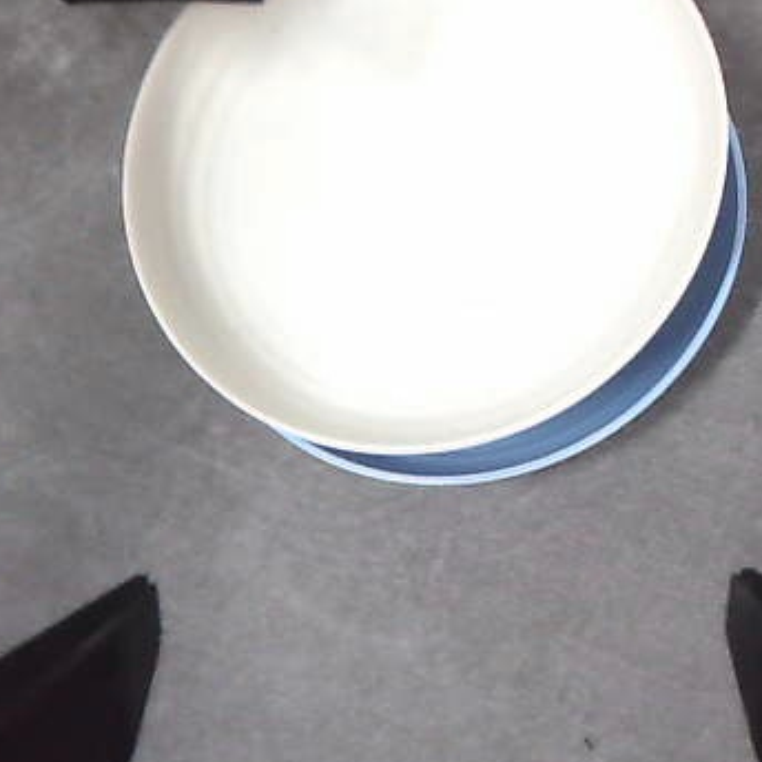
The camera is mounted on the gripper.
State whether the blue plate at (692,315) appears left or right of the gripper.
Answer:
Confirmed: right.
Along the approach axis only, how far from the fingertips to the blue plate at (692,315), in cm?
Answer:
The blue plate at (692,315) is 20.8 cm ahead.
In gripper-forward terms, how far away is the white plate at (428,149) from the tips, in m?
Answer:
Approx. 0.267 m.
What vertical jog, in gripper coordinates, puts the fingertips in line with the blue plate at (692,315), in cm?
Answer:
Shift 3.1 cm down.
